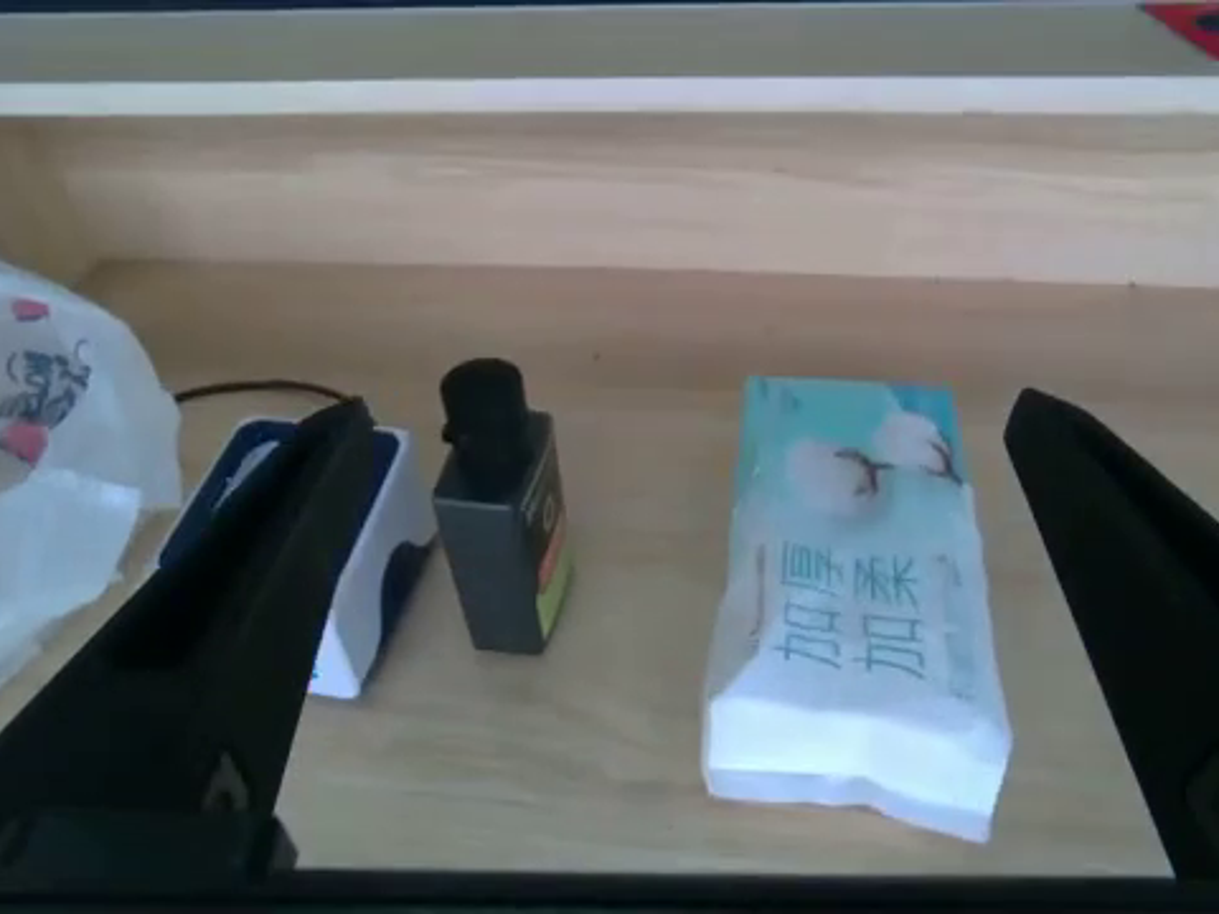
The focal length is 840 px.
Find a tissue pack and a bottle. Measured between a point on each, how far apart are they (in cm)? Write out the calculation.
Tissue pack: pixel (864, 610), depth ≈ 33.2 cm
Bottle: pixel (501, 549), depth ≈ 33.8 cm
Difference in the image plane ≈ 14.7 cm
Depth difference = 33.8 − 33.2 = 0.6 cm
Straight-line distance = √(difference in the image plane² + depth difference²) = √(14.7² + 0.6²) = 14.7 cm
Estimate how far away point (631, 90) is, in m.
0.44
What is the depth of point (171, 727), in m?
0.07
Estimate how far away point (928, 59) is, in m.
0.45
